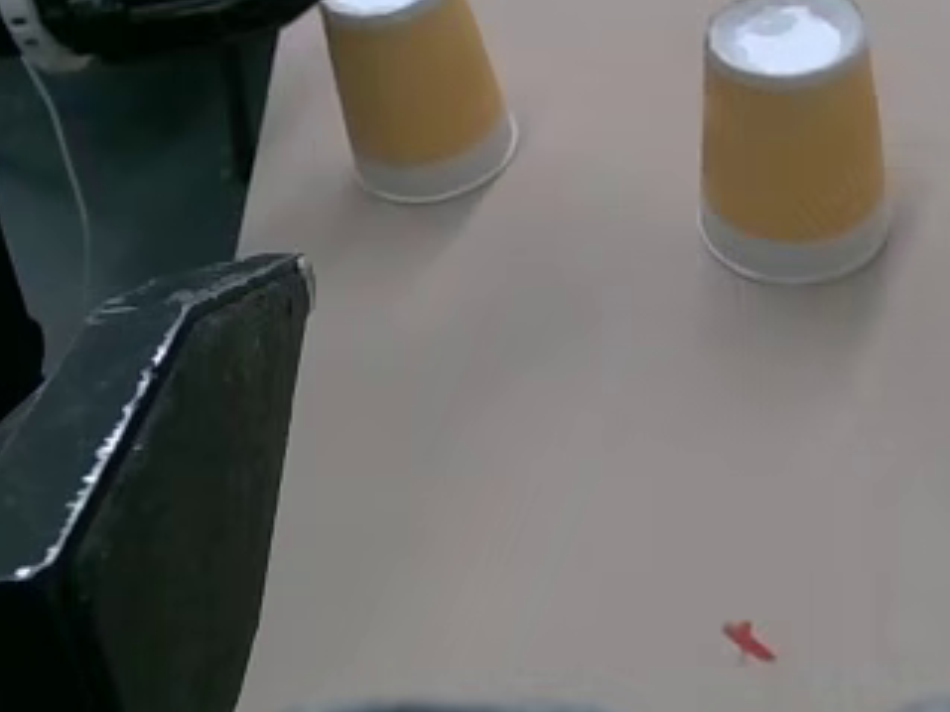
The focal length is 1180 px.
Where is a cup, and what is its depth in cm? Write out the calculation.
Position in the image: (796, 210)
Edges: (704, 135), (880, 135)
Size in pixels = 880 - 704 = 176 px
Physical size ≈ 5.9 cm
Depth = focal length * physical size / size in pixels = 1180 * 5.9 / 176 = 39.6 cm
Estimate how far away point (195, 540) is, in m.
0.072
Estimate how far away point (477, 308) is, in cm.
43.1
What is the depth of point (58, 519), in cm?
6.0
